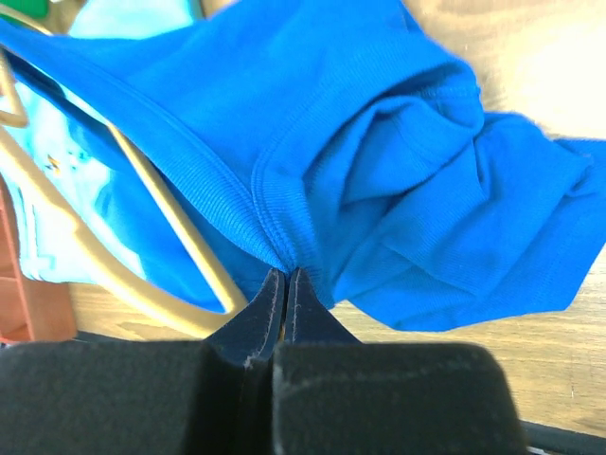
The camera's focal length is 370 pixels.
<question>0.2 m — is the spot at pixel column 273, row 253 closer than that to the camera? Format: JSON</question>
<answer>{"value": true}</answer>
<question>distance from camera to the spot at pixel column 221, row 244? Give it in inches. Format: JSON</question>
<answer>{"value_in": 7.3}</answer>
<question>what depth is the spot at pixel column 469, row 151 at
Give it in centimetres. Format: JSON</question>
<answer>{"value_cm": 19.5}</answer>
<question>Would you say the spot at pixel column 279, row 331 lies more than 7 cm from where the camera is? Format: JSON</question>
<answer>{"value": true}</answer>
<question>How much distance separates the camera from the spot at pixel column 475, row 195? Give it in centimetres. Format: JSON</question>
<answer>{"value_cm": 18.9}</answer>
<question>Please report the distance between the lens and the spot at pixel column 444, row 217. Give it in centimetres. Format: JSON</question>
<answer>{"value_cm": 19.2}</answer>
